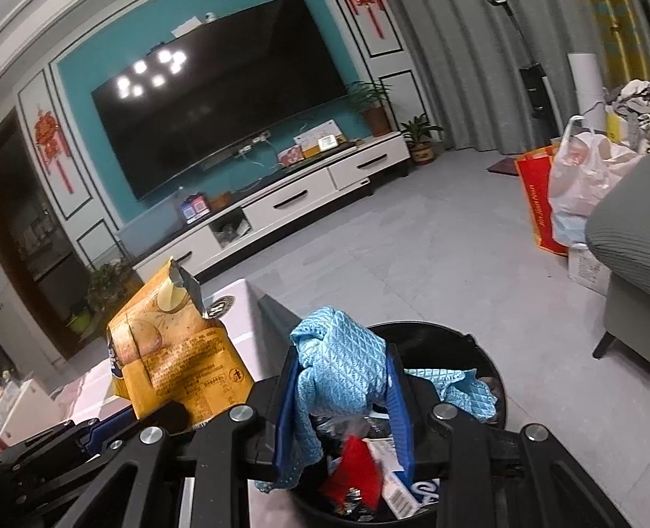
The 3D distance between the point at (120, 375) and the point at (466, 282) comes to 1023 mm.
The real-world distance between the point at (348, 121) and the point at (273, 144) is approximately 594 mm.
The point at (235, 289) is at a depth of 607 mm.
Relative to the camera, the point at (348, 121) sits at a depth of 2150 mm.
The direct distance between the point at (497, 346) and the point at (555, 320) works out to 192 mm.
In this photo, of the point at (273, 144) and the point at (497, 346), the one closer to the camera is the point at (497, 346).
